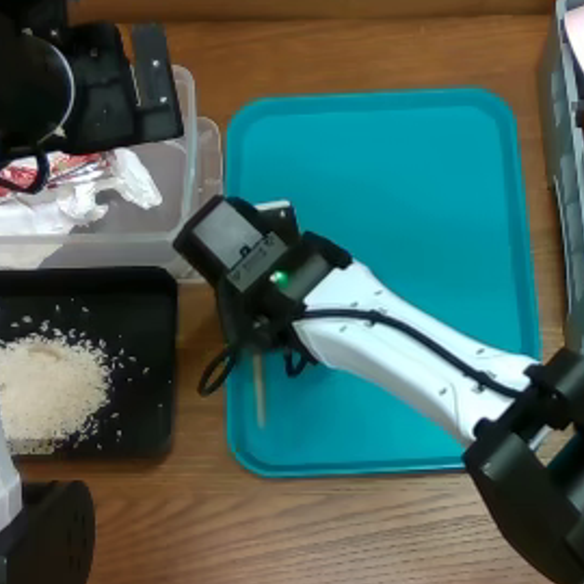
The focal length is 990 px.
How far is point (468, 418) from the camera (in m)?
0.56
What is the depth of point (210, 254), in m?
0.75
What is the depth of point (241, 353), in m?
0.86
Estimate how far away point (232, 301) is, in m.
0.86
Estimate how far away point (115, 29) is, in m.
0.55
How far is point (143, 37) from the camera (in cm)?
58.0
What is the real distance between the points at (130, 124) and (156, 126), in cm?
2.2
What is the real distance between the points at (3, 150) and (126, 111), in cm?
7.7
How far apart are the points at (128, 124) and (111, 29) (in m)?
0.05
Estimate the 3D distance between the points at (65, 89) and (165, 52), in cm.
7.5
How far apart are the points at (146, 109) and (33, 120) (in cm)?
8.3
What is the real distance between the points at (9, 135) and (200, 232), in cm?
22.0
